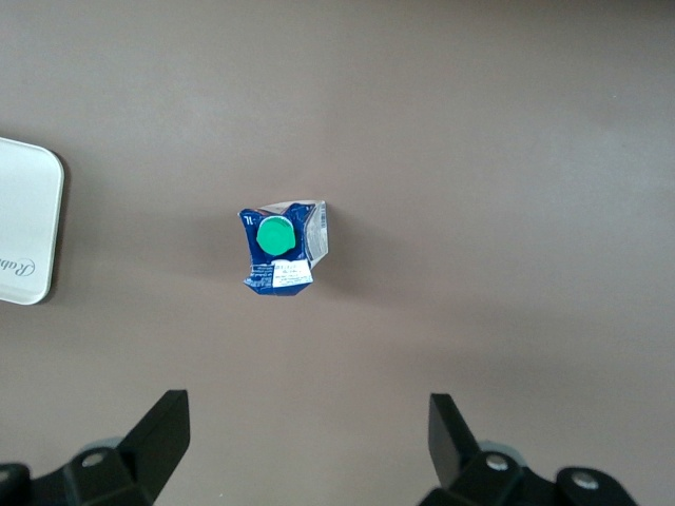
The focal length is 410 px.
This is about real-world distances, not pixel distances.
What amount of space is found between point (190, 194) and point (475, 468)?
0.518 meters

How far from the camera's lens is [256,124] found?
527mm

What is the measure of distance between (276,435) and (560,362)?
41.2 cm

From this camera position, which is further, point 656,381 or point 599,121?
point 656,381

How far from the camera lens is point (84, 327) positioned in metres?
0.580

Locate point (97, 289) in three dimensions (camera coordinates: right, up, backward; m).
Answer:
(-0.342, -0.049, -0.570)

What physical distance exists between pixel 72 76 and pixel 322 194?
1.185 feet

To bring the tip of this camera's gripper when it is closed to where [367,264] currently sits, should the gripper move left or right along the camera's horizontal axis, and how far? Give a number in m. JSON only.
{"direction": "right", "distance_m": 0.047}

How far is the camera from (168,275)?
0.563 meters

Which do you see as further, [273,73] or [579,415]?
[579,415]

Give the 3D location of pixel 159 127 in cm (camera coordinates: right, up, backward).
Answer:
(-23.7, 16.8, -53.3)

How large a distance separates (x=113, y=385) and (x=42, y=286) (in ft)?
0.565

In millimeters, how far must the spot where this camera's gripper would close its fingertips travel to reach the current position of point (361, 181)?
402

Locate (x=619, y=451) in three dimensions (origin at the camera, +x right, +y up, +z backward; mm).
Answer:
(393, -277, -569)

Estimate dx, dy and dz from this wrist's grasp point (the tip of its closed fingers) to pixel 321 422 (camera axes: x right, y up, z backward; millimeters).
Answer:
(-17, -181, -420)

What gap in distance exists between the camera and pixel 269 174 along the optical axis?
536mm

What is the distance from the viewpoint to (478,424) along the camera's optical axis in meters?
0.573

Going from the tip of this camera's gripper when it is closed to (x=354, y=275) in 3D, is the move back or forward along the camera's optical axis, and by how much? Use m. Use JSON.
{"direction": "forward", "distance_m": 0.387}

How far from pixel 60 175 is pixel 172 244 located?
0.174m

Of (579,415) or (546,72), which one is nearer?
(546,72)

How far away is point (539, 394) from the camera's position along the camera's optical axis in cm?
56.3

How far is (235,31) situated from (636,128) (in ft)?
1.703

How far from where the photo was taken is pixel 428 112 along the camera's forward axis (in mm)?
516

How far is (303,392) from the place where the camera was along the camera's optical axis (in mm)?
579

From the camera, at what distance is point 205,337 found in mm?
574
